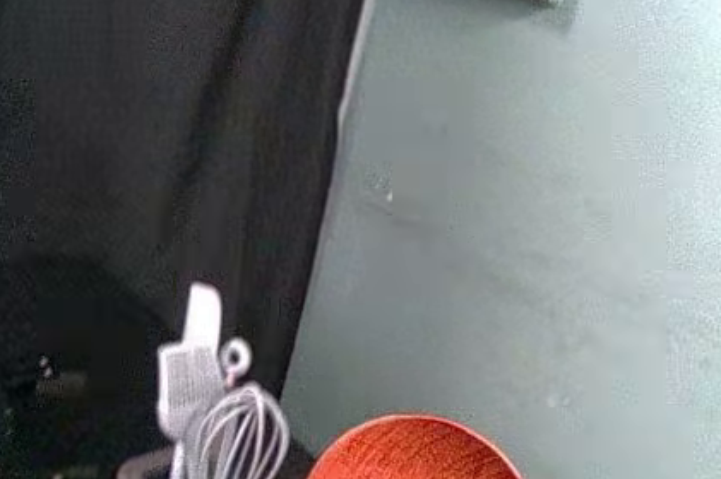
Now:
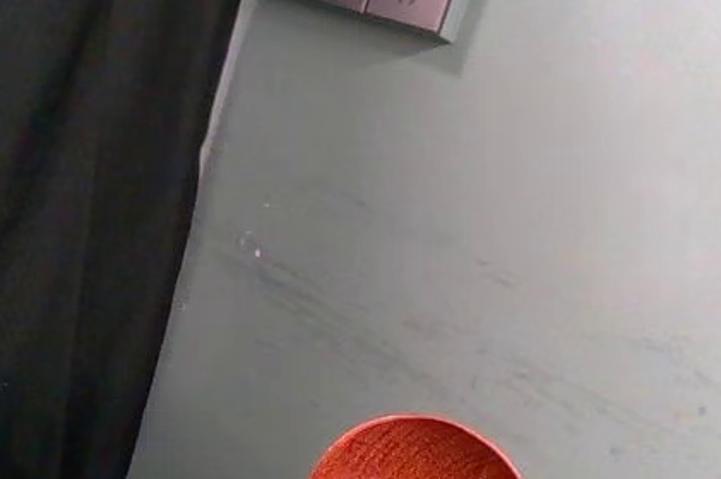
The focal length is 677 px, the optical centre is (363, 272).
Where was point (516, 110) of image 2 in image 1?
[618, 65]
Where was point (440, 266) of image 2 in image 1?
[550, 205]
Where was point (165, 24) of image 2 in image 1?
[307, 1]
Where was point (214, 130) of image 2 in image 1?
[351, 90]
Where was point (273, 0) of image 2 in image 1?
out of view
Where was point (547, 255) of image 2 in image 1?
[645, 194]
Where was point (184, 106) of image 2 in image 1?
[324, 71]
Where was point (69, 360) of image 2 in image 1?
[237, 288]
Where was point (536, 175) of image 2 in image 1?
[636, 123]
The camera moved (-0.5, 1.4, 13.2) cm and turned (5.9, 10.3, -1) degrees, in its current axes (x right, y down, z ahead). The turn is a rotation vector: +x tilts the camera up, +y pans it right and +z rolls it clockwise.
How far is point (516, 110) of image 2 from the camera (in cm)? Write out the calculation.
Same point in image 1: (618, 65)
Lens distortion: small
Without the rotation = (618, 65) rotated by (-5.9, -10.3, 1) degrees = (485, 150)
Shift in y = 150 − 110 = 40 px
Pixels from centre = 150 − 272 = -122 px
Depth = (focal length × move down − pixels from centre × move ahead) / shift = (677 × 1.4 − (-122) × 13.2) / 40 = (947.8 − (-1610.4)) / 40 = 2558.2 / 40 = 64.0 cm
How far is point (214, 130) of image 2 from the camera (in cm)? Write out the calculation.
Same point in image 1: (351, 90)
Lens distortion: small
Without the rotation = (351, 90) rotated by (-5.9, -10.3, 1) degrees = (232, 159)
Shift in y = 159 − 130 = 29 px
Pixels from centre = 159 − 272 = -113 px
Depth = (focal length × move down − pixels from centre × move ahead) / shift = (677 × 1.4 − (-113) × 13.2) / 29 = (947.8 − (-1491.6)) / 29 = 2439.4 / 29 = 84.1 cm
